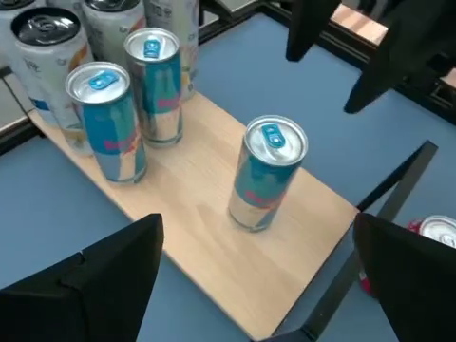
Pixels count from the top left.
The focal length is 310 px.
The gripper lines up with the slim can near (x=176, y=20) by moving to the left.
If the robot picked up the silver-and-blue can near (x=275, y=141), it would carry it to the slim can near (x=176, y=20) by moving it to the left in the frame.
the on-screen vertical direction for getting the slim can near (x=176, y=20) to the silver-and-blue can near (x=275, y=141) is down
